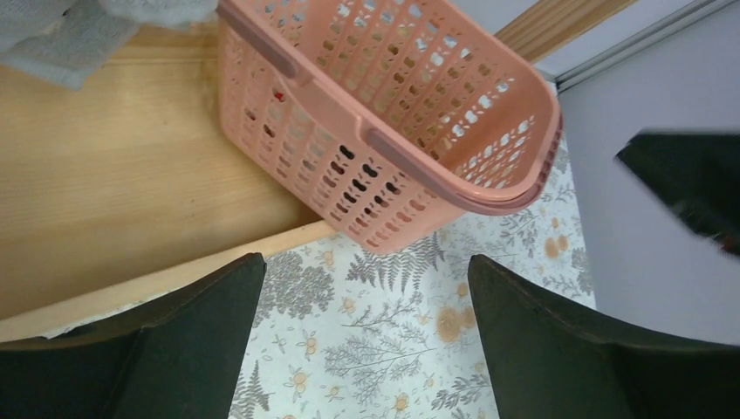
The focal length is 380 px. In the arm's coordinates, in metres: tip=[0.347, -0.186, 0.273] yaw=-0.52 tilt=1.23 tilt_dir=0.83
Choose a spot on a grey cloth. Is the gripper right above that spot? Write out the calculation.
Grey cloth: at (63, 35)
Spot straight below the gripper: (225, 300)
Gap right in the picture ≈ -0.135 m
Gap up in the picture ≈ 0.133 m
Picture right, in the arm's axes = (cos(yaw), sin(yaw)) = (cos(-0.52), sin(-0.52)) = (0.868, -0.497)
Picture up, in the arm's axes = (-sin(yaw), cos(yaw)) = (0.497, 0.868)
Move = gap right × picture right + gap up × picture up = -0.135 × (0.868, -0.497) + 0.133 × (0.497, 0.868) = (-0.051, 0.183) m
Target = tip + move = (0.347, -0.186) + (-0.051, 0.183) = (0.296, -0.003) m
Length of the move = √((-0.051)² + 0.183²) = 0.190 m
Lined up (within 0.02 m)? 0.190 ≥ 0.02, so no
